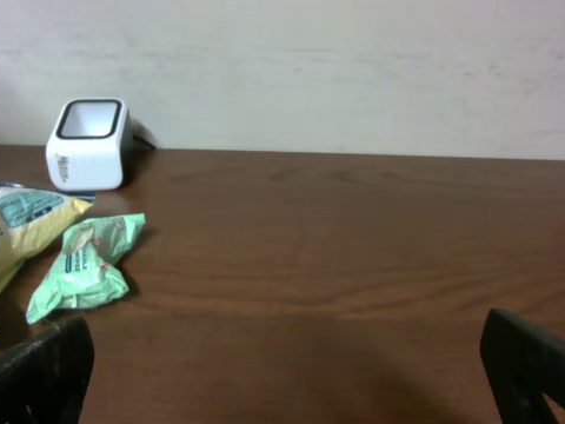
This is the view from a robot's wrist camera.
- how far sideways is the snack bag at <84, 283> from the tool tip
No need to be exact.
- 0.16 metres to the left, roughly.
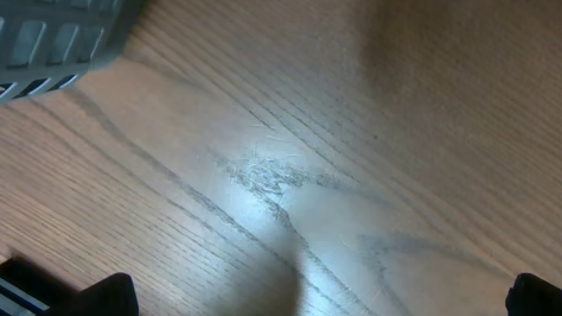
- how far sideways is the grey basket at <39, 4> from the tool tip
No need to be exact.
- 0.11 metres to the left, roughly.
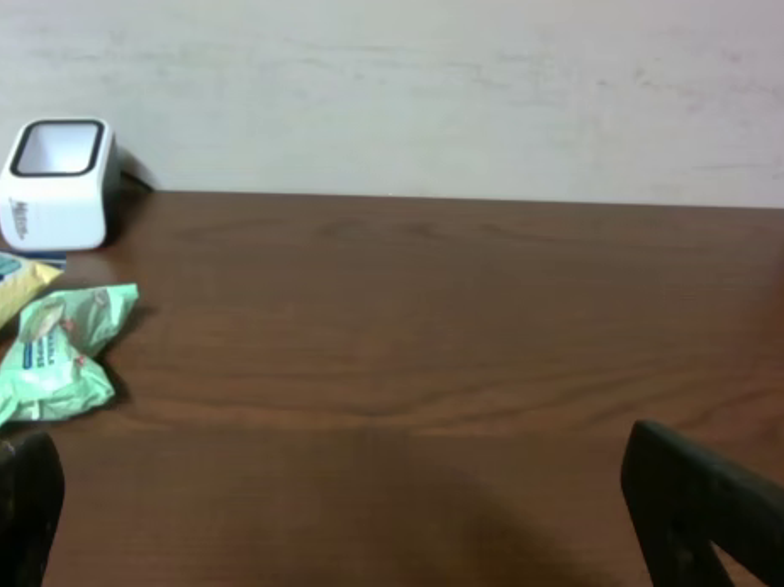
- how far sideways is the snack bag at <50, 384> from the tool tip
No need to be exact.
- 0.16 metres to the left, roughly.
